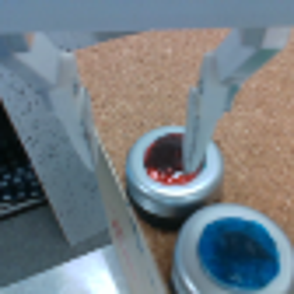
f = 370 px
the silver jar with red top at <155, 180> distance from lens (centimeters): 23.8
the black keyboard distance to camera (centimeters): 169.3
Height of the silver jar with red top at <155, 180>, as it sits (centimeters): 4.1
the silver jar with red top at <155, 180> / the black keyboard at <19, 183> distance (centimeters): 158.1
